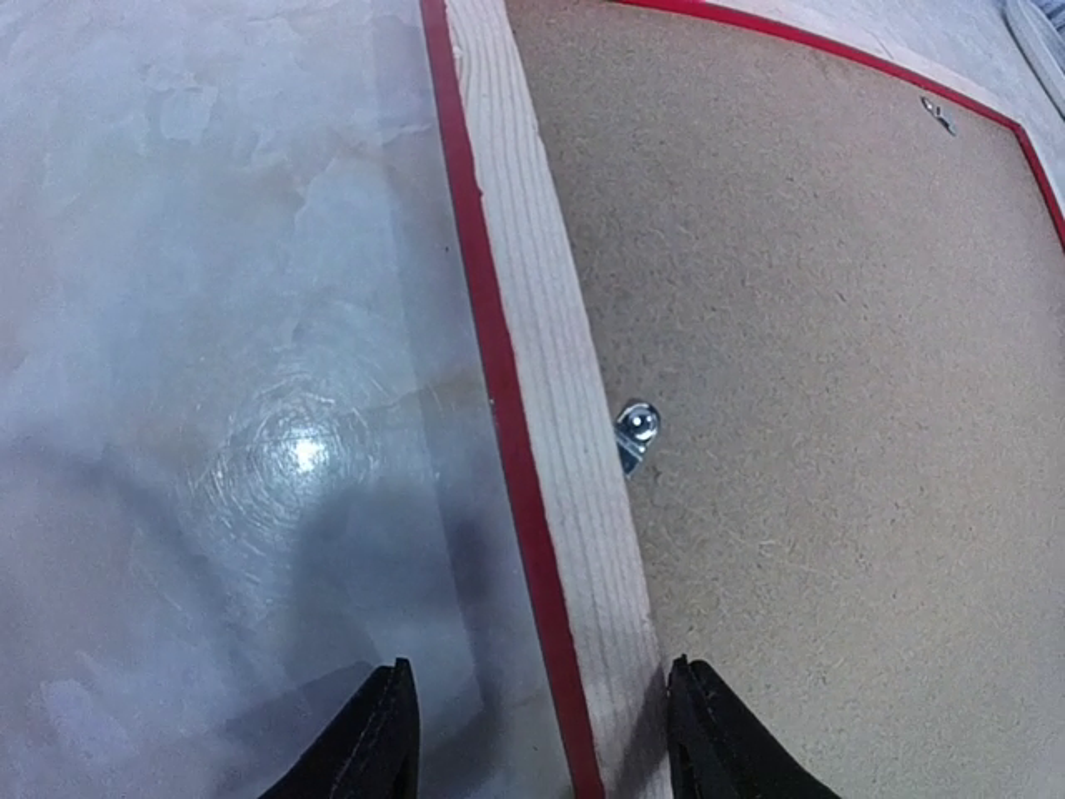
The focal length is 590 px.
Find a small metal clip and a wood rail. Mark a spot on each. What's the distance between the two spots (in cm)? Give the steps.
Small metal clip: pixel (636, 430), depth ≈ 11.3 cm
Wood rail: pixel (549, 383), depth ≈ 10.0 cm
Difference in the image plane ≈ 1.9 cm
Depth difference = 11.3 − 10.0 = 1.3 cm
Total distance = √(difference in the image plane² + depth difference²) = √(1.9² + 1.3²) = 2.3 cm
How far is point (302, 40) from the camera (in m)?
0.120
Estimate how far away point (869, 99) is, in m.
0.169
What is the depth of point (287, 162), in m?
0.113
